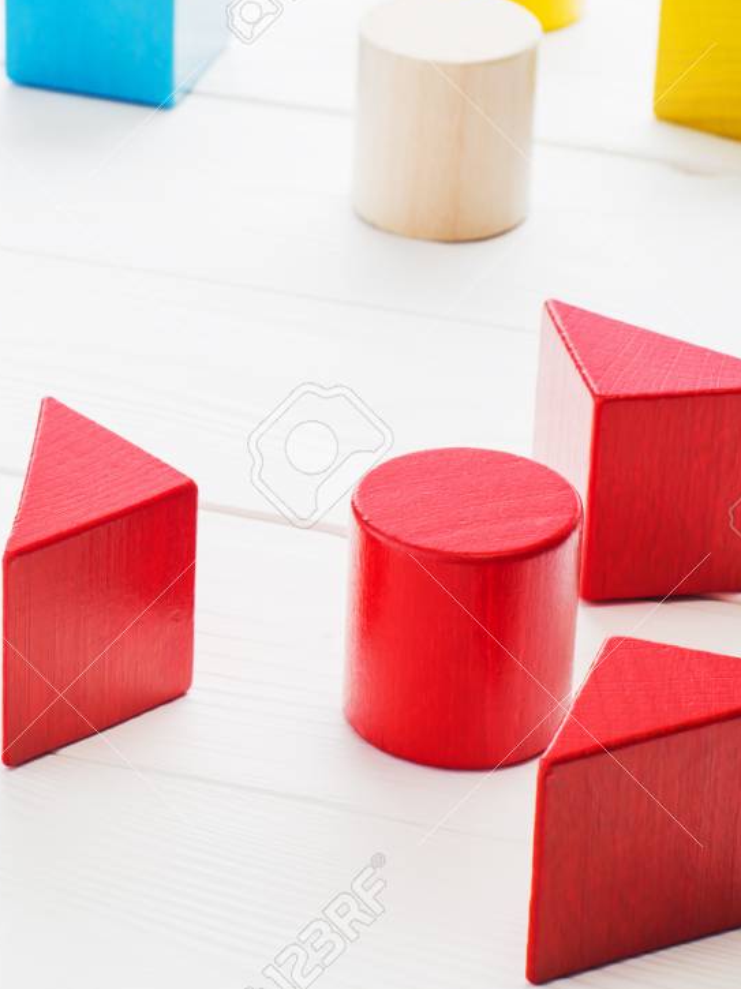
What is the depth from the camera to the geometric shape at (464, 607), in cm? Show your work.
Edge pixels: (464, 447), (464, 771)
Actual size parallel to the image plane ≈ 5.2 cm
Apparent size = 771 - 447 = 324 px
Focal length ≈ 3690 px
Distance = focal length × actual size / apparent size = 3690 × 5.2 / 324 = 59.2 cm
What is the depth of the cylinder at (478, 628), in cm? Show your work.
Edge pixels: (462, 446), (464, 772)
Actual size parallel to the image plane ≈ 5.2 cm
Apparent size = √((464 - 462)² + (772 - 446)²) = 326 px
Distance = focal length × actual size / apparent size = 3690 × 5.2 / 326 = 58.9 cm
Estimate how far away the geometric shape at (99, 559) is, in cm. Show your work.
Edge pixels: (51, 397), (51, 754)
Actual size parallel to the image plane ≈ 5.8 cm
Apparent size = 754 - 397 = 357 px
Distance = focal length × actual size / apparent size = 3690 × 5.8 / 357 = 59.9 cm
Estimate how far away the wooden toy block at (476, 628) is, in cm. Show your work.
Edge pixels: (462, 447), (462, 771)
Actual size parallel to the image plane ≈ 5.2 cm
Apparent size = 771 - 447 = 324 px
Distance = focal length × actual size / apparent size = 3690 × 5.2 / 324 = 59.2 cm
